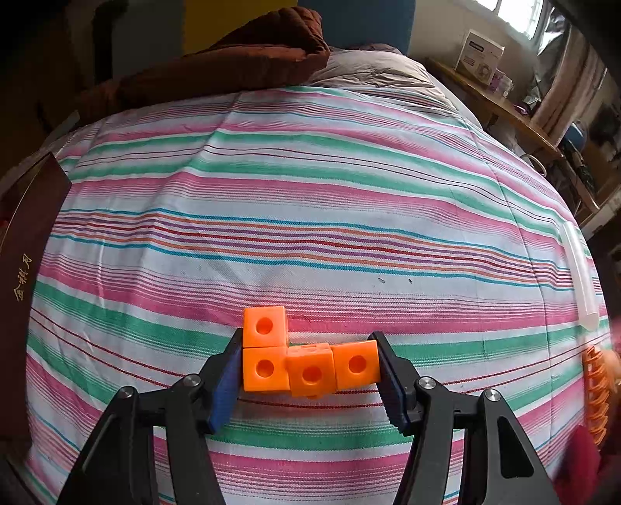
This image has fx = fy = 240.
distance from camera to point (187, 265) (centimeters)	13.4
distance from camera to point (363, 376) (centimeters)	9.5
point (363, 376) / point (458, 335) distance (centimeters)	8.0
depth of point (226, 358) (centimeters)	9.0
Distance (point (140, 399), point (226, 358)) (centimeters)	4.1
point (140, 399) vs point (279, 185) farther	point (279, 185)
